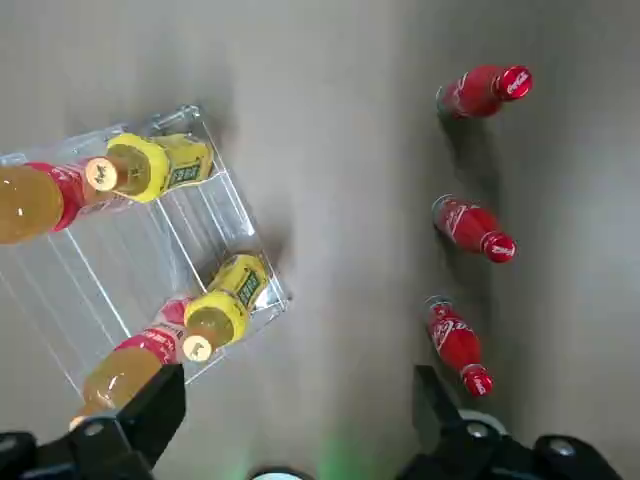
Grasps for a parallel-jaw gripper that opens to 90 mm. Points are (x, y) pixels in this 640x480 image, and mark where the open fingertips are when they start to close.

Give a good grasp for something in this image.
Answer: [[488, 57], [499, 120]]

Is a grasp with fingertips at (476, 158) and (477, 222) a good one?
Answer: No

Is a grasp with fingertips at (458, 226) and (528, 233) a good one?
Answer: Yes

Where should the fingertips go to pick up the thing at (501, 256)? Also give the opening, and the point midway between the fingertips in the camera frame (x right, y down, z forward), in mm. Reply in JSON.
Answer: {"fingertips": [[467, 257], [502, 218]], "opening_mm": 52, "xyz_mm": [167, -7, 396]}

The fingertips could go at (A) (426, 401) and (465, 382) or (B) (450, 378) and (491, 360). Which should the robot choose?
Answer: B

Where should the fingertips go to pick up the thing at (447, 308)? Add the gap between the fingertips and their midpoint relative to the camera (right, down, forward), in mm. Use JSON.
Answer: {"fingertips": [[448, 381], [489, 354]], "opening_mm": 55, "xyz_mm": [166, 139, 436]}

